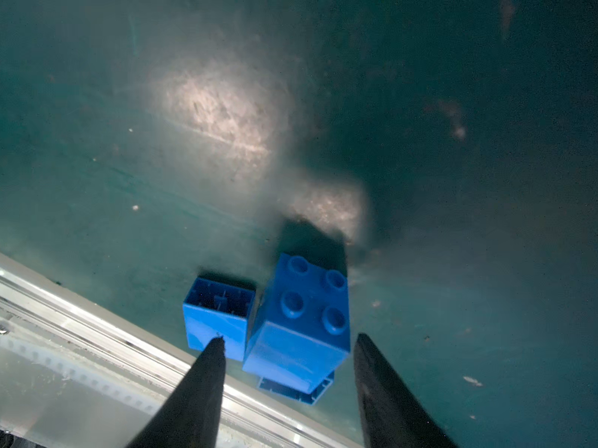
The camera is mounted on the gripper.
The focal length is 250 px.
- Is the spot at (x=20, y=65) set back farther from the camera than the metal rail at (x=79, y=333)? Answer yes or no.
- no
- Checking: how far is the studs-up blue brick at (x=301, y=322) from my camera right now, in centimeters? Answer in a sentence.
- The studs-up blue brick at (x=301, y=322) sits 9.0 centimeters from the camera.
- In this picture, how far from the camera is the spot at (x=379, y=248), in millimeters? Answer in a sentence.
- The camera sees the spot at (x=379, y=248) at a depth of 105 millimeters.
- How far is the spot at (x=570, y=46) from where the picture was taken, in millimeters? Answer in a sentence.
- The z-distance from the camera to the spot at (x=570, y=46) is 63 millimeters.
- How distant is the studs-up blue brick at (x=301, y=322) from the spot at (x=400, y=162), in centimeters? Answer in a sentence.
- Between the spot at (x=400, y=162) and the studs-up blue brick at (x=301, y=322), the distance is 6.1 centimeters.
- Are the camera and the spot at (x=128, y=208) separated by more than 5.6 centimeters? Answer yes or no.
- yes
